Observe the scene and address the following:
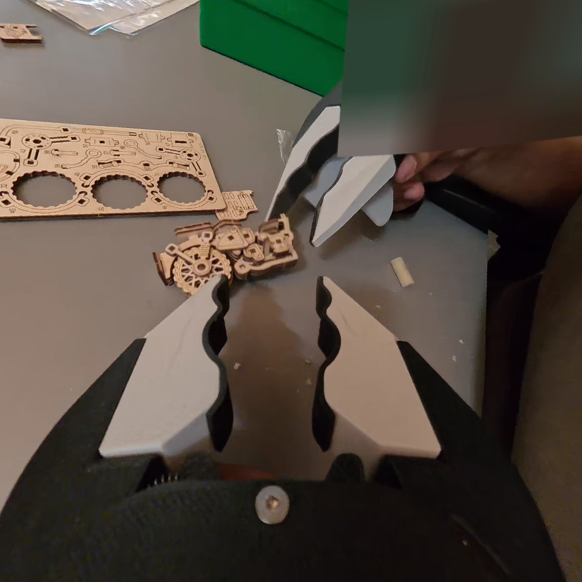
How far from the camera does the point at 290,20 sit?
0.313 metres

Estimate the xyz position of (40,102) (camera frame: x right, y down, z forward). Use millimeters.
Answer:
(-188, -139, 216)

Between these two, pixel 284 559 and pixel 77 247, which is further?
pixel 77 247

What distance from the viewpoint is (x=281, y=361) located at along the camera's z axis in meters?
0.175

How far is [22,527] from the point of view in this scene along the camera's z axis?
0.046m

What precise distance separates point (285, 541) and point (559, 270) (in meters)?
0.267

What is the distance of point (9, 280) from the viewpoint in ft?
0.479

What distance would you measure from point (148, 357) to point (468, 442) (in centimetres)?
8.4

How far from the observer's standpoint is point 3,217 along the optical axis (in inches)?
6.20

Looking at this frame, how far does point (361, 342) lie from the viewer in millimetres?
93

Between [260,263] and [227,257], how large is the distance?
0.80 inches

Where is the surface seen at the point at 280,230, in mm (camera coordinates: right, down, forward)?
(-8, -38, 191)

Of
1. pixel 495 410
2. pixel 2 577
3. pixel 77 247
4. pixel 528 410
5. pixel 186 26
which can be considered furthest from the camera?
pixel 186 26

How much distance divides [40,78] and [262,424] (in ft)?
1.014

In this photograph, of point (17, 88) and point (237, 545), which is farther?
point (17, 88)

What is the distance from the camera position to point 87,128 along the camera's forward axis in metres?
0.215

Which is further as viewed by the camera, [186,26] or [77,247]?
[186,26]

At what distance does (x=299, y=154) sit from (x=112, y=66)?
0.680 feet

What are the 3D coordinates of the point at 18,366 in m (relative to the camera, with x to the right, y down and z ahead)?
(-0.129, 0.036, 0.128)

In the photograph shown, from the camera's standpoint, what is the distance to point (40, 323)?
14.1 cm

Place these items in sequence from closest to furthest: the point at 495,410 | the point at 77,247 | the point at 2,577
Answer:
the point at 2,577 → the point at 77,247 → the point at 495,410

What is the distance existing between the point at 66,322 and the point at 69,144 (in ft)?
0.449

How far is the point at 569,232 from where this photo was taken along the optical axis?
230mm
